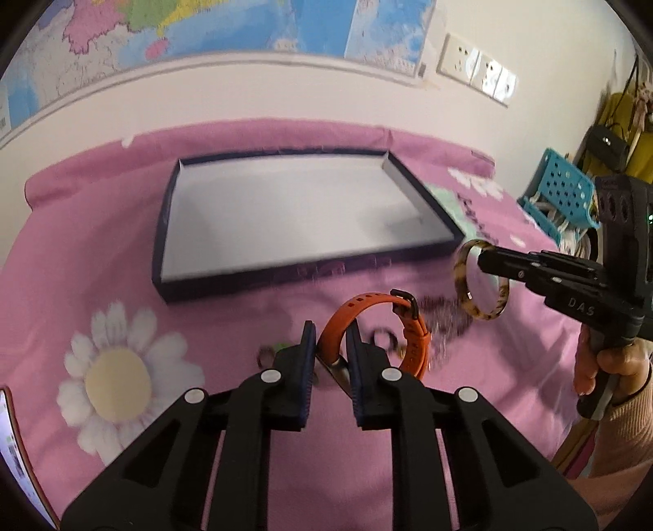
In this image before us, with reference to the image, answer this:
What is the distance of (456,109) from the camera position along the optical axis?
396 mm

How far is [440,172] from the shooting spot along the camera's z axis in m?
0.400

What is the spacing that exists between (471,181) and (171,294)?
51.9 cm

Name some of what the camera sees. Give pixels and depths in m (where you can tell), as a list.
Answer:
- orange watch band (410, 327)
- pink flowered cloth (102, 266)
- purple beaded bracelet (443, 323)
- dark blue box (196, 282): 0.158 m
- blue perforated basket (563, 196)
- black ring (384, 339)

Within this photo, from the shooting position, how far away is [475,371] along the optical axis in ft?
0.574

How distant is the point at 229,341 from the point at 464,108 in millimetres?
570

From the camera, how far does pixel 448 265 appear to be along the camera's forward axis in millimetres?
252

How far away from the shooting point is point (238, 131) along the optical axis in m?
0.314

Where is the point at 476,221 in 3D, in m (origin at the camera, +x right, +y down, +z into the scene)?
(0.219, -0.062, 0.325)

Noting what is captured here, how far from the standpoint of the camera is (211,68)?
0.791 feet

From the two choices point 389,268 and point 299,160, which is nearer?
point 389,268

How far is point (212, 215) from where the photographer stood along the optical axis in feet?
0.759

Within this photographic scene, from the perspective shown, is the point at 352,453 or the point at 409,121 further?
the point at 409,121

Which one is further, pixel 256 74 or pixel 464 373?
pixel 256 74

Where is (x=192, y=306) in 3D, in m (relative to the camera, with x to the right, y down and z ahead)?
(-0.105, 0.033, 0.169)

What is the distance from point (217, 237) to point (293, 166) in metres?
0.149

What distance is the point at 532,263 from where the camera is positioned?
0.140 m

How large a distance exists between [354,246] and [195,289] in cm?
14.9
